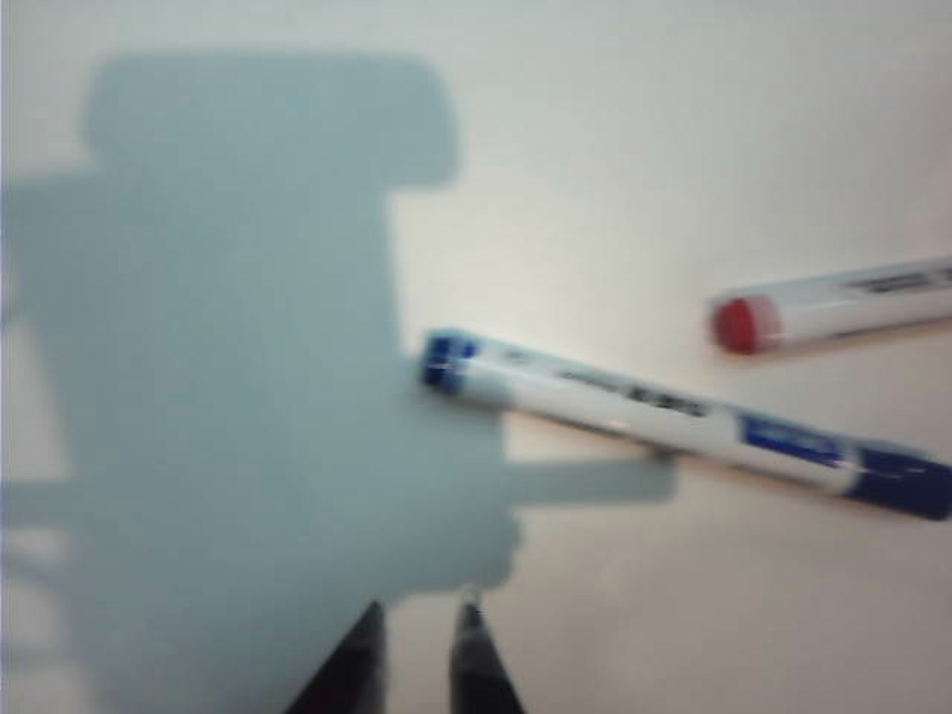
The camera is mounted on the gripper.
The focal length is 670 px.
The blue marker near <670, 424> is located 0.09m from the end effector's fingertips.
